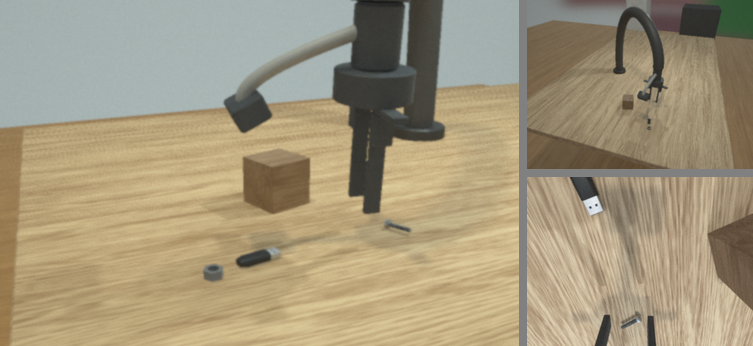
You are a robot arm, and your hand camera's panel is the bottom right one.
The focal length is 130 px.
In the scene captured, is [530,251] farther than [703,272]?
No

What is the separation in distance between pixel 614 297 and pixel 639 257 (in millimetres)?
60

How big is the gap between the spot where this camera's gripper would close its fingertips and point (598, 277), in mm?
55

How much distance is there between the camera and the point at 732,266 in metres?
0.111

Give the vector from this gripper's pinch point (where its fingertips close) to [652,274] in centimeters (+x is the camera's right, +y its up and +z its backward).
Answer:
(2.4, 4.3, -1.9)

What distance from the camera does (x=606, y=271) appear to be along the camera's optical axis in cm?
14.4

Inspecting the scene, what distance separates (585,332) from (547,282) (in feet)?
0.291

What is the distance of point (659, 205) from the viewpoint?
0.384 feet

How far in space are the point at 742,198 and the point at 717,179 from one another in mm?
30

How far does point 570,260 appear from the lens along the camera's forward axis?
0.136 metres

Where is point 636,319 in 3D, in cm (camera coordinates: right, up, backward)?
(-0.5, -7.3, -16.8)

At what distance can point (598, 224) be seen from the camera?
121 millimetres

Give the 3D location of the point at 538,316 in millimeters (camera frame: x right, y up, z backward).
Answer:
(-126, -68, -167)

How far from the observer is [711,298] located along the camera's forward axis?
170 mm

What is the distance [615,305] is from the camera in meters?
0.166

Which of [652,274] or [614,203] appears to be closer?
[614,203]

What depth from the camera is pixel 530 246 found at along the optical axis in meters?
0.127

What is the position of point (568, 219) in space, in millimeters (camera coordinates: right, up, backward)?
(-63, 37, -118)

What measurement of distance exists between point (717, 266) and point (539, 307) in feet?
0.681

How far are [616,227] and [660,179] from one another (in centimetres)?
5.3

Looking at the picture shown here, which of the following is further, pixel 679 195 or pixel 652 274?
pixel 652 274

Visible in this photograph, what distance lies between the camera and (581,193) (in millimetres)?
101

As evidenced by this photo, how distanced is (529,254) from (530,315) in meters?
0.087

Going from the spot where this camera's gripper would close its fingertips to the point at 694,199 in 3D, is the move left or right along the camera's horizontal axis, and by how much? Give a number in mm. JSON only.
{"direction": "right", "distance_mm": 58}
